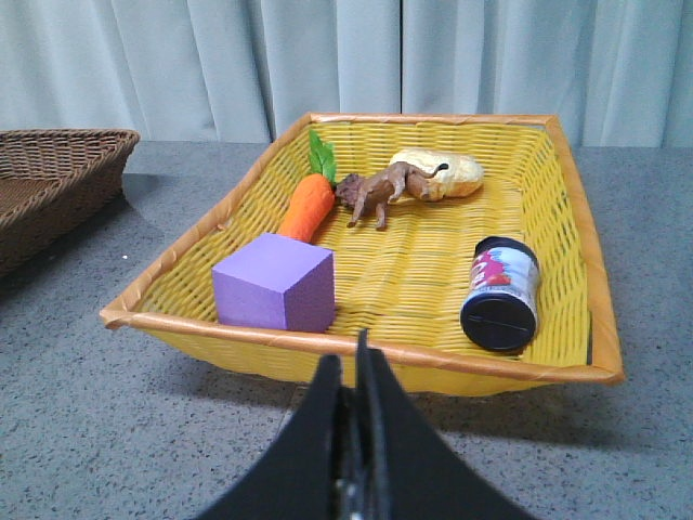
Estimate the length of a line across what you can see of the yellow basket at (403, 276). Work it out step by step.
Physical span ≈ 29.6 cm
Edges: (164, 252), (600, 256)
Span in the image = √((600 - 164)² + (256 - 252)²) = 436 px
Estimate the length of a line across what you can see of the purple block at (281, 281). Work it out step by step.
Physical span ≈ 8.3 cm
Edges: (213, 275), (334, 286)
Span in the image = √((334 - 213)² + (286 - 275)²) = 121 px
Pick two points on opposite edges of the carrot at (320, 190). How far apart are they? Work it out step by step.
Physical span ≈ 3.6 cm
Edges: (298, 183), (334, 194)
Span in the image = √((334 - 298)² + (194 - 183)²) = 38 px
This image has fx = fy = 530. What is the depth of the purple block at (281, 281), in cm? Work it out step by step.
Distance from the camera = focal length · physical span / span in the image = 530 · 8.3 / 121 = 36.4 cm
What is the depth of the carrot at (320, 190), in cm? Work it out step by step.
Distance from the camera = focal length · physical span / span in the image = 530 · 3.6 / 38 = 50.2 cm
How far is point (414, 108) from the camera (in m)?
0.723
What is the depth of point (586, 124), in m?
0.710
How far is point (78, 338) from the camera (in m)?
0.413
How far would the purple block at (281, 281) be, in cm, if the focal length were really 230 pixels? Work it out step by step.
Distance from the camera = focal length · physical span / span in the image = 230 · 8.3 / 121 = 15.8 cm
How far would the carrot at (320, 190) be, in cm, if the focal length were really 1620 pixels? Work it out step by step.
Distance from the camera = focal length · physical span / span in the image = 1620 · 3.6 / 38 = 153.5 cm
